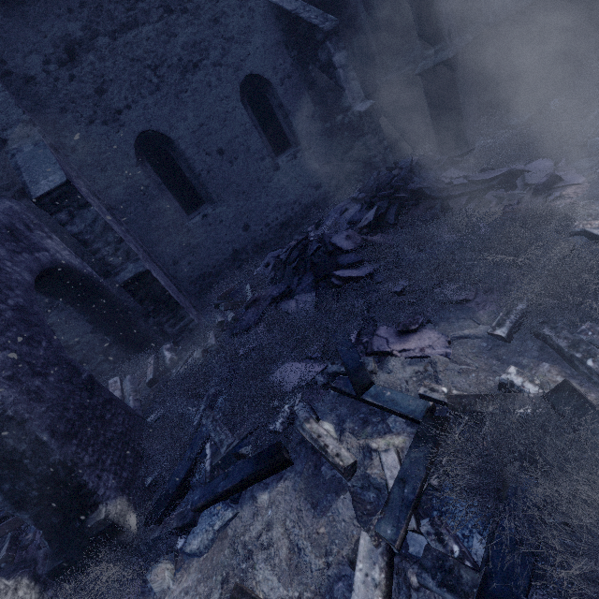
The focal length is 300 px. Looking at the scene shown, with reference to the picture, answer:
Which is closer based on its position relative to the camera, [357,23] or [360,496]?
[360,496]

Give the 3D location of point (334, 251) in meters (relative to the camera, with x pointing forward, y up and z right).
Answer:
(6.00, 0.96, 0.70)

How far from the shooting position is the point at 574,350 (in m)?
2.74

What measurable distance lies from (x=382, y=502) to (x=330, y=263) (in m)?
3.85

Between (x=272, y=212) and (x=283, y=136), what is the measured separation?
2066mm

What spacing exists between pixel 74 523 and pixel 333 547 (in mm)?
2910

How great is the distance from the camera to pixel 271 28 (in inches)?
283

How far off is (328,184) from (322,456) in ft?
25.3

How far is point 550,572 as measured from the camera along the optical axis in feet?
5.45

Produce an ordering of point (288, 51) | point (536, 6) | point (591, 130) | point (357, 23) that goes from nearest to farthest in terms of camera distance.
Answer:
1. point (591, 130)
2. point (536, 6)
3. point (288, 51)
4. point (357, 23)

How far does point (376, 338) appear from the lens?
4.07 m

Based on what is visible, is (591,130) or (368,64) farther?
(368,64)

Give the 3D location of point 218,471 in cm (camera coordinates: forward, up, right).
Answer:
(369, -212, -100)

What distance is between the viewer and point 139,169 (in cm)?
690

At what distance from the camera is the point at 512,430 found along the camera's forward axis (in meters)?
2.31

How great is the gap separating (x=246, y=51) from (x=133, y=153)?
363cm

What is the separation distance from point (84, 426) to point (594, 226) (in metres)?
6.87

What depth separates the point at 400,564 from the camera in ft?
7.53

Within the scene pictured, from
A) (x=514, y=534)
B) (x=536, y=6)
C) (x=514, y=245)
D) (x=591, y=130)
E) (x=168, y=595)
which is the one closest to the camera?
(x=514, y=534)

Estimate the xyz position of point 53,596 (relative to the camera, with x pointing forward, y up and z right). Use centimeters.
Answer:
(317, -315, -260)

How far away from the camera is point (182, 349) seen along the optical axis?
6.71m

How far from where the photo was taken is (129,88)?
6406 mm

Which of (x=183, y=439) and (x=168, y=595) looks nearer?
(x=168, y=595)
